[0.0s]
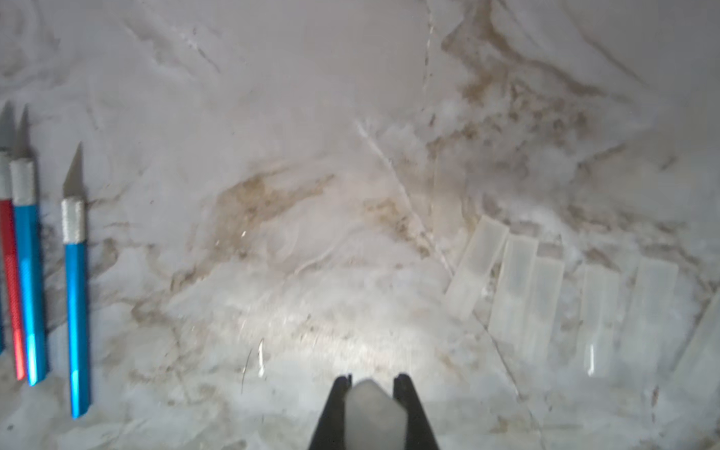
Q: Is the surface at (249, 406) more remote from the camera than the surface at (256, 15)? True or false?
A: True
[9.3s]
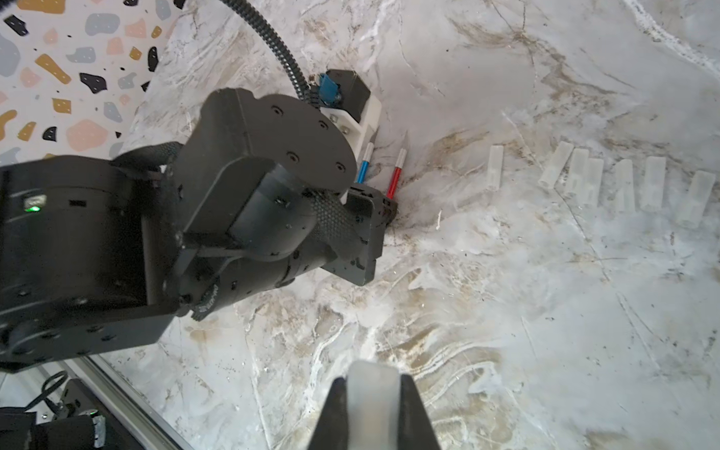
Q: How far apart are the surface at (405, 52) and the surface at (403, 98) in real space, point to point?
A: 59 mm
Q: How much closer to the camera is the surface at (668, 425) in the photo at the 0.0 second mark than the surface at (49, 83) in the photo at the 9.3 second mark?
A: 442 mm
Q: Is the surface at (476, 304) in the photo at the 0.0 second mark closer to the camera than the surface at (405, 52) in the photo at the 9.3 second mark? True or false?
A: True
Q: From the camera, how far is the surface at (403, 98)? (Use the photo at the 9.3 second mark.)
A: 381 mm
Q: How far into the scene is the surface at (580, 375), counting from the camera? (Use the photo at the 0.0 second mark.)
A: 150 mm
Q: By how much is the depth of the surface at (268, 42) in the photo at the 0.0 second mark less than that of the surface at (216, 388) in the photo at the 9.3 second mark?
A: 278 mm
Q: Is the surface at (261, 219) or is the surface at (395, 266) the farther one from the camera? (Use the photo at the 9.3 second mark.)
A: The surface at (395, 266)
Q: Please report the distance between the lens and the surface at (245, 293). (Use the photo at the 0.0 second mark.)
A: 170 mm
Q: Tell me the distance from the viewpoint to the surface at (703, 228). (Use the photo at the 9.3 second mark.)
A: 239 mm
